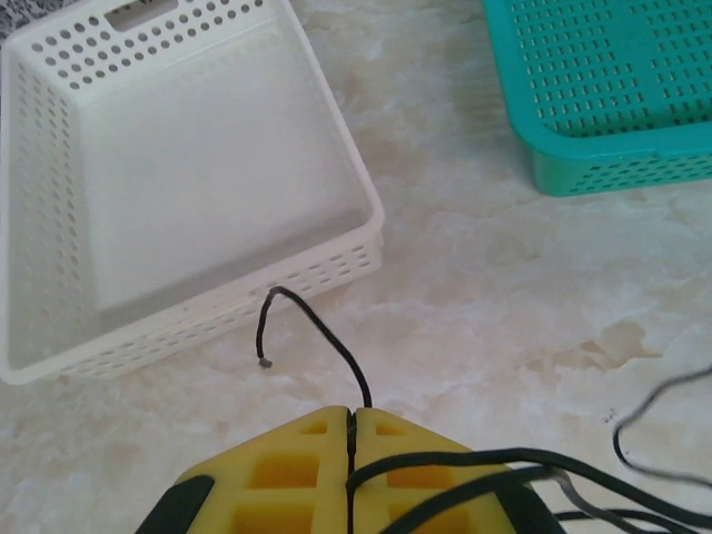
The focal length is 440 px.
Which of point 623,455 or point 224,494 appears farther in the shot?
point 623,455

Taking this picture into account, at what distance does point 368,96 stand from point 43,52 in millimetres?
311

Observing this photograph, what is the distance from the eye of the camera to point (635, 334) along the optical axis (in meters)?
0.27

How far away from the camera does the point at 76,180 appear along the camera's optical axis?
40.8 cm

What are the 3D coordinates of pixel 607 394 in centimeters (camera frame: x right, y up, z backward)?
(15.9, -7.6, -26.5)

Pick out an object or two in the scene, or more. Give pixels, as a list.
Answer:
- thin black cable [326, 333]

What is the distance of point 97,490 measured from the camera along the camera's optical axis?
308 millimetres

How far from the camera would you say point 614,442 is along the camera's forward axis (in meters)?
0.26

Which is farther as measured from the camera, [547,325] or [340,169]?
[340,169]

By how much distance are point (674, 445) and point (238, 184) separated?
35.6 centimetres

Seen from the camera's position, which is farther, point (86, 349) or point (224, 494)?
point (86, 349)

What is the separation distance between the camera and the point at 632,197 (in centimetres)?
30.7

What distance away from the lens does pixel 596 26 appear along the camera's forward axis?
363 mm

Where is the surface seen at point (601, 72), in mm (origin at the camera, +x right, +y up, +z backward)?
(201, 158, -345)

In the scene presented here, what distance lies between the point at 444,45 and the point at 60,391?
1.440ft

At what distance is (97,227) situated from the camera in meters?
0.40

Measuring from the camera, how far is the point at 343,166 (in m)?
0.36

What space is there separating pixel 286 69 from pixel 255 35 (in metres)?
0.06
